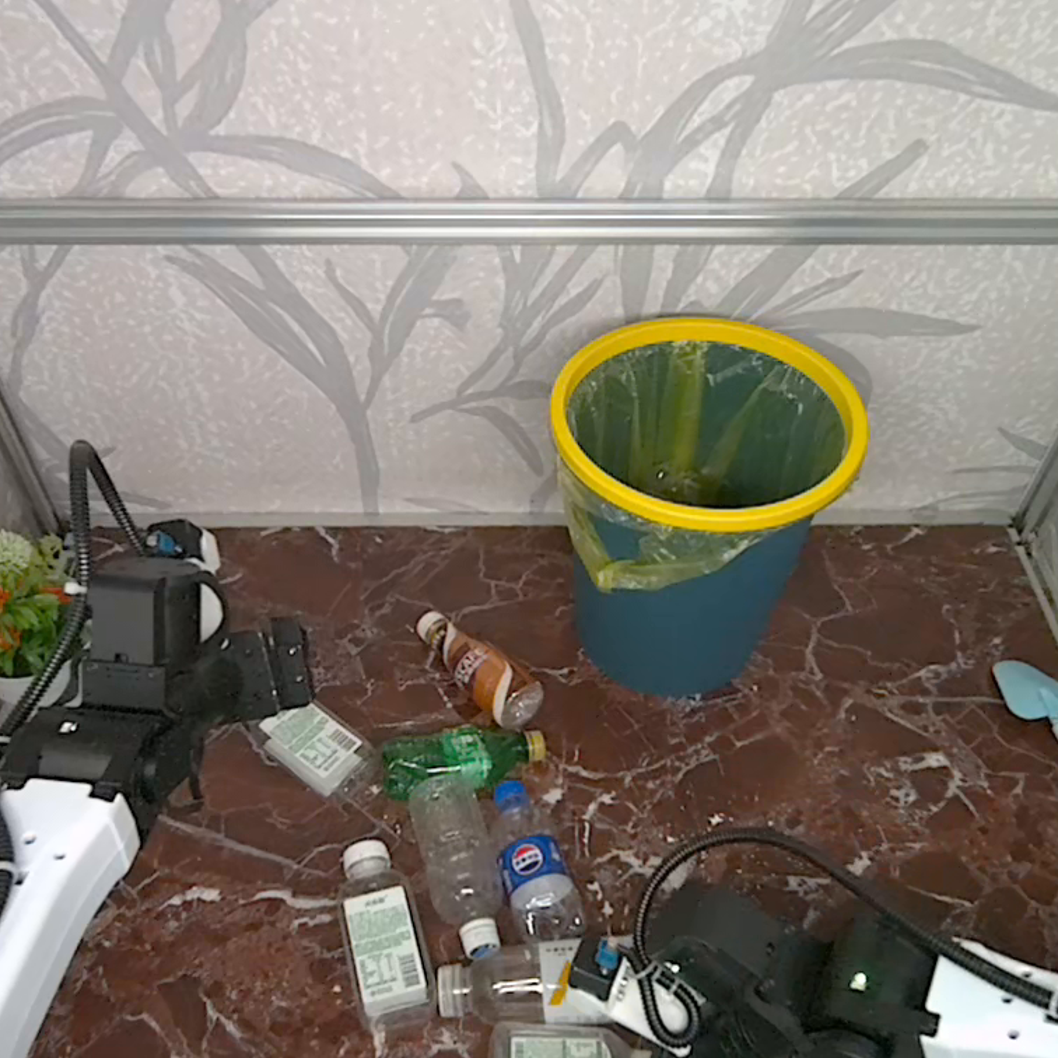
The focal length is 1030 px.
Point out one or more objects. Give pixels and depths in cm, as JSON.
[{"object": "clear Pepsi bottle blue cap", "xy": [533, 864], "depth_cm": 89.5}, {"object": "clear unlabelled plastic bottle", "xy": [454, 817], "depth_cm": 92.8}, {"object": "crushed green plastic bottle", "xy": [454, 750], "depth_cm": 99.6}, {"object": "brown Nescafe coffee bottle", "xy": [483, 685], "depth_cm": 102.8}]
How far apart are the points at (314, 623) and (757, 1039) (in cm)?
67.5
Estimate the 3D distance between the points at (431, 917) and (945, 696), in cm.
58.6
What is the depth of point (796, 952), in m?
0.61
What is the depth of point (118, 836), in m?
0.53
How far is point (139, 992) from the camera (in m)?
0.88
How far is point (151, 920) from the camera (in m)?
0.92
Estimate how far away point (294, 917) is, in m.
0.93
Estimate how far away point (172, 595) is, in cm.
61.2
